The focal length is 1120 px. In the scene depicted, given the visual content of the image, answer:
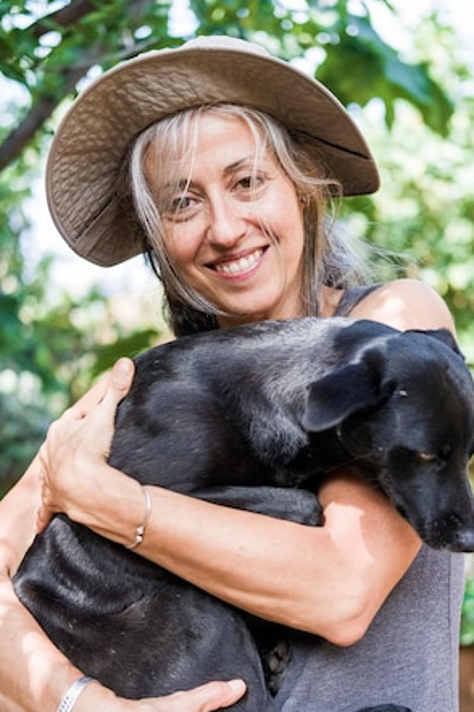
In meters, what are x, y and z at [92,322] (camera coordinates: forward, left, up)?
(11.45, 1.46, 0.34)

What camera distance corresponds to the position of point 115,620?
6.26ft

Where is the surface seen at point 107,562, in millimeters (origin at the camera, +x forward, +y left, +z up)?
(1931, 223, -354)

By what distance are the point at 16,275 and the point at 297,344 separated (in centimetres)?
837

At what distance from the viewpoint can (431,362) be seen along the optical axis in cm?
185

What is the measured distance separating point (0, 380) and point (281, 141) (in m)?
9.47

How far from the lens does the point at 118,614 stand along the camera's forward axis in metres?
1.91

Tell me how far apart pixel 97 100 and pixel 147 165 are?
150 millimetres

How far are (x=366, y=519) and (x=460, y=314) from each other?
22.6 ft

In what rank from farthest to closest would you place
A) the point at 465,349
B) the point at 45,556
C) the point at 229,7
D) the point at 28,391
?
the point at 28,391 → the point at 465,349 → the point at 229,7 → the point at 45,556

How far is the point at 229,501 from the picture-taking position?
75.9 inches

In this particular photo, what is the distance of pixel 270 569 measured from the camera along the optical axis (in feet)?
5.51

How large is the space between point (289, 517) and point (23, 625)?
48cm

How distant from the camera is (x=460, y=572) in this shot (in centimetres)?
196

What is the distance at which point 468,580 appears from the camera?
6.38 metres

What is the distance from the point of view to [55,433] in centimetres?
193

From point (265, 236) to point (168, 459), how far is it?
439mm

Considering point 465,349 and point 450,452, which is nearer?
point 450,452

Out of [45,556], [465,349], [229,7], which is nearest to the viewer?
[45,556]

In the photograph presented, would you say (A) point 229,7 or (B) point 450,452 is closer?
(B) point 450,452

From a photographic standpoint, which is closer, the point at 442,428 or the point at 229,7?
the point at 442,428

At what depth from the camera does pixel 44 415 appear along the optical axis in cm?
993

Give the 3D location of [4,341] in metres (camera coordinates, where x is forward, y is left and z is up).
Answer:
(9.06, 1.87, 0.12)
